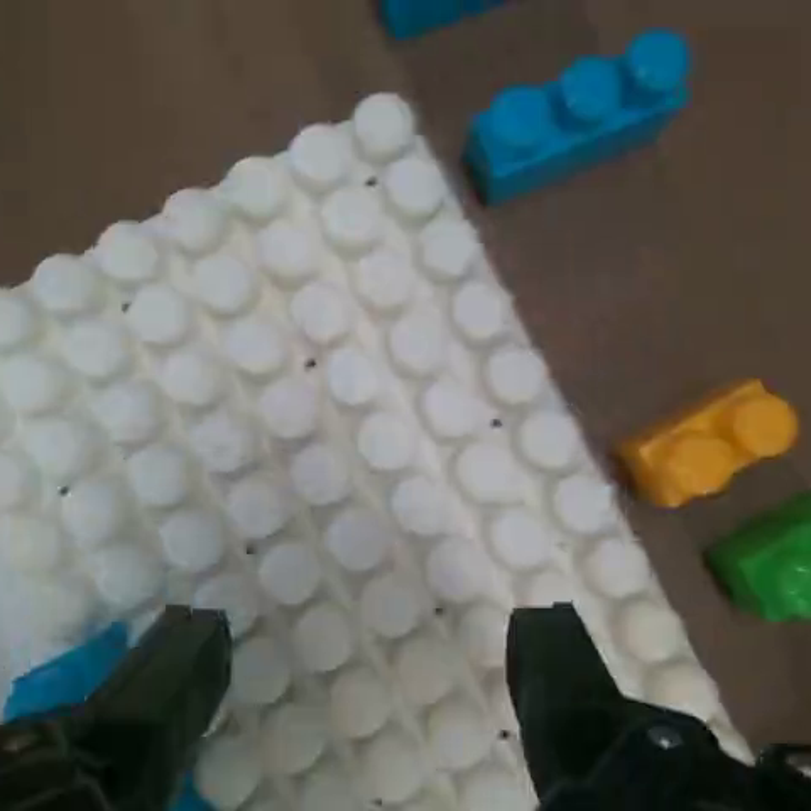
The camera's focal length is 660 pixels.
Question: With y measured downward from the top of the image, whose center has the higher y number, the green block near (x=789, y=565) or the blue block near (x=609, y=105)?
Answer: the green block

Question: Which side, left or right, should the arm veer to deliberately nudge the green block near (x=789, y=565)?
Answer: right

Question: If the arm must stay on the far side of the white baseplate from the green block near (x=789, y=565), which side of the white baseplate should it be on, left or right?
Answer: left

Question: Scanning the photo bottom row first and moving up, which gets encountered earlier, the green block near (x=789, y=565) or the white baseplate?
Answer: the green block

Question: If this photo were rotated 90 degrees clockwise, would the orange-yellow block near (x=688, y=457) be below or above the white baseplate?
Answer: below

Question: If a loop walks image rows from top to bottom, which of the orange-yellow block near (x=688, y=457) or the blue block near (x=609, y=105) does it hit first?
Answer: the blue block

